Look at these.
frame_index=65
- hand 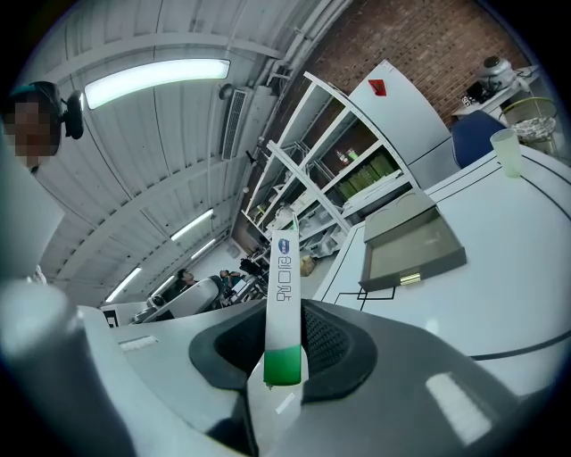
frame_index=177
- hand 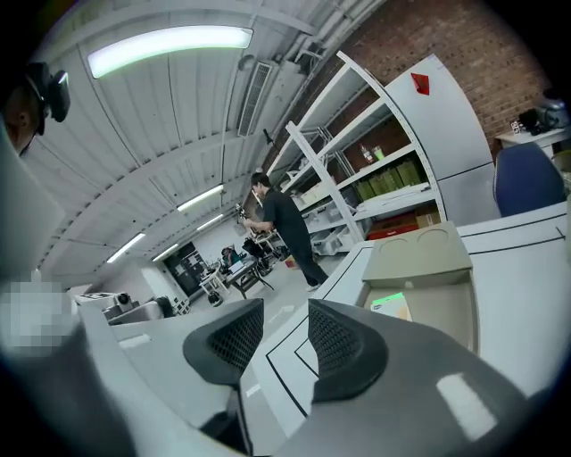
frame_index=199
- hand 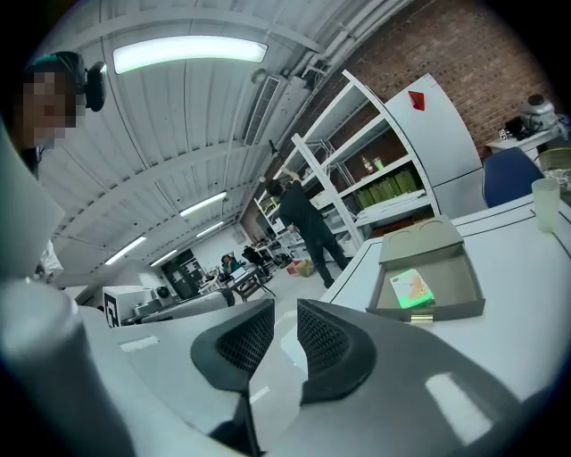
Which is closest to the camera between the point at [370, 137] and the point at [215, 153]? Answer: the point at [370, 137]
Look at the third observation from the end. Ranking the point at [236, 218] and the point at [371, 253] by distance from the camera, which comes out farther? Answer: the point at [236, 218]
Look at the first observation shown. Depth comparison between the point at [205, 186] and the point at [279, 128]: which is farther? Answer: the point at [205, 186]
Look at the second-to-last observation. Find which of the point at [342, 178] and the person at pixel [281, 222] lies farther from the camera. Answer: the point at [342, 178]
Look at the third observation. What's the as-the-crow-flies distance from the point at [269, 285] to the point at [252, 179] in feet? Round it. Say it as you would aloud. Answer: eleven feet
